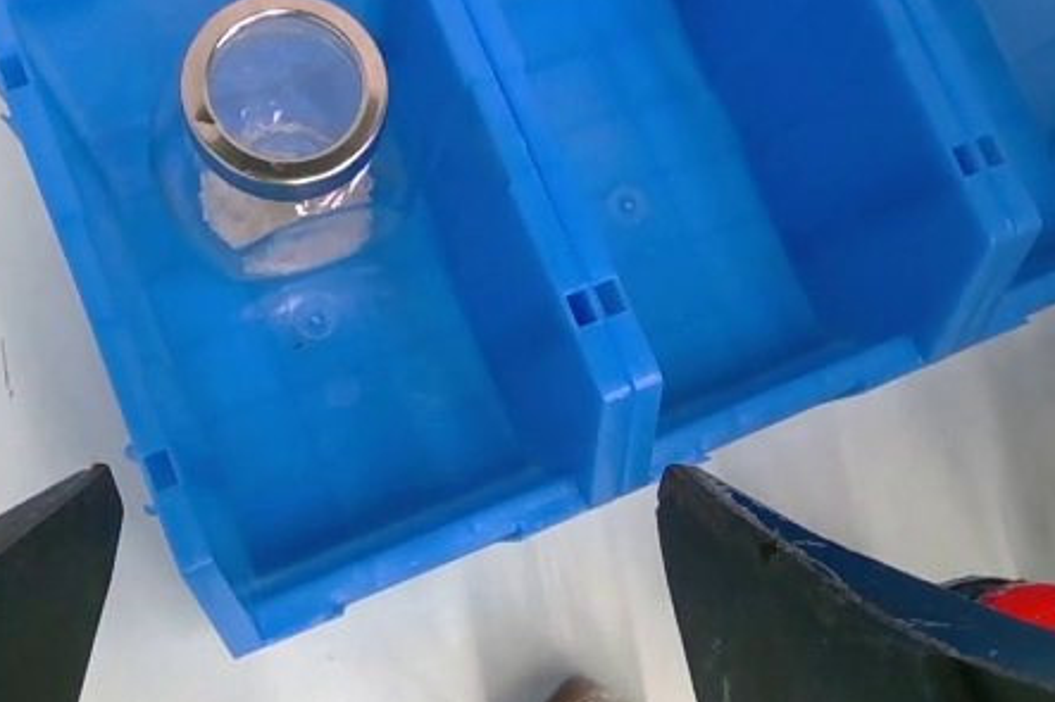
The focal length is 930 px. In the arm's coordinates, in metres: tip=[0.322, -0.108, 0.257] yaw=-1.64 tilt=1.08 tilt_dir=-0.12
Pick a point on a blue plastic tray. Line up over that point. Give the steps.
Blue plastic tray: at (772, 84)
Spot straight below the gripper: (332, 532)
Error right in the image ≈ 0.184 m
Error up in the image ≈ 0.187 m
Image right, in the arm's axes = (cos(yaw), sin(yaw)) = (cos(-1.64), sin(-1.64)) = (-0.069, -0.998)
Image up, in the arm's axes = (-sin(yaw), cos(yaw)) = (0.998, -0.069)
Move = error right × image right + error up × image up = 0.184 × (-0.069, -0.998) + 0.187 × (0.998, -0.069) = (0.174, -0.197) m
Target = tip + move = (0.322, -0.108) + (0.174, -0.197) = (0.496, -0.305) m
Distance to move = √(0.174² + (-0.197)²) = 0.263 m
Lined up to begin with (within 0.02 m)? 0.263 ≥ 0.02, so no
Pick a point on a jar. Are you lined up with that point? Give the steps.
Jar: at (270, 127)
Spot straight below the gripper: (332, 532)
Error right in the image ≈ -0.026 m
Error up in the image ≈ 0.128 m
Image right, in the arm's axes = (cos(yaw), sin(yaw)) = (cos(-1.64), sin(-1.64)) = (-0.069, -0.998)
Image up, in the arm's axes = (-sin(yaw), cos(yaw)) = (0.998, -0.069)
Move = error right × image right + error up × image up = -0.026 × (-0.069, -0.998) + 0.128 × (0.998, -0.069) = (0.130, 0.017) m
Target = tip + move = (0.322, -0.108) + (0.130, 0.017) = (0.452, -0.091) m
Distance to move = √(0.130² + 0.017²) = 0.131 m
Lined up (within 0.02 m)? 0.131 ≥ 0.02, so no
